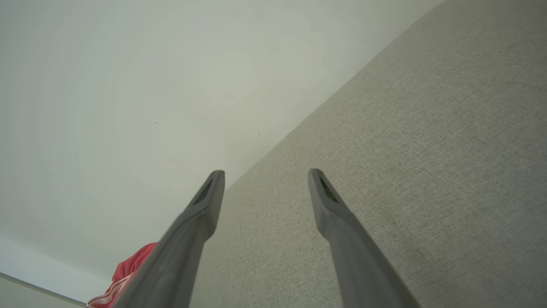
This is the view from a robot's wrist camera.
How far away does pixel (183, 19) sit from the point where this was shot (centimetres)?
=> about 49.9 centimetres
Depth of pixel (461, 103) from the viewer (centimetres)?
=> about 19.8 centimetres
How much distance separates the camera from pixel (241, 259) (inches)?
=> about 11.5 inches
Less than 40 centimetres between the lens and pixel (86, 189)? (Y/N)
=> N
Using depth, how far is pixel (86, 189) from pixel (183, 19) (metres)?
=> about 0.692 metres
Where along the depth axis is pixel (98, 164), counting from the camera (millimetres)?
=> about 689 millimetres
